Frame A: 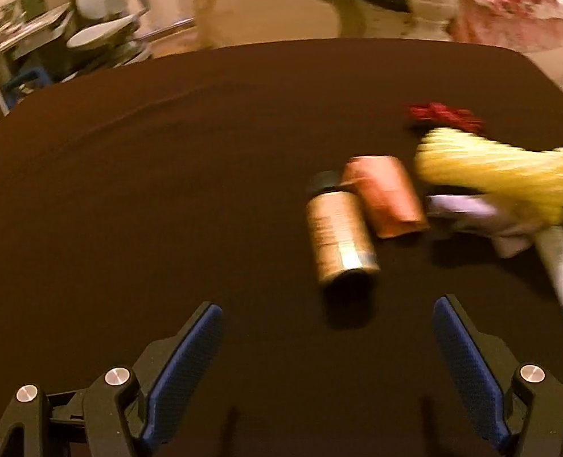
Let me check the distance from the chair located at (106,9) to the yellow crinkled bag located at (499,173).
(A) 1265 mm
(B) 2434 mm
B
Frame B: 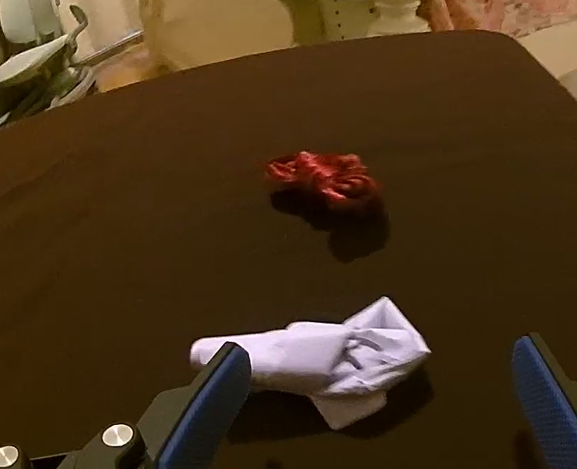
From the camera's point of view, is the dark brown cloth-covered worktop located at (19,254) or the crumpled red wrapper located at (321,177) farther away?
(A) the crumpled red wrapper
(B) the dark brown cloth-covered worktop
B
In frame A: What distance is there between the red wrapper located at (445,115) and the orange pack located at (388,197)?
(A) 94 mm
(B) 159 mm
A
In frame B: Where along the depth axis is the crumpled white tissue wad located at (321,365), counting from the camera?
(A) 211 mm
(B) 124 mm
B
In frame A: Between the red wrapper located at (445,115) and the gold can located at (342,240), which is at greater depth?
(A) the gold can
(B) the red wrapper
B
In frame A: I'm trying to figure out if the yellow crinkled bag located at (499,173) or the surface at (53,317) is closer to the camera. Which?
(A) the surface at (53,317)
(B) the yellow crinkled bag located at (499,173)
B
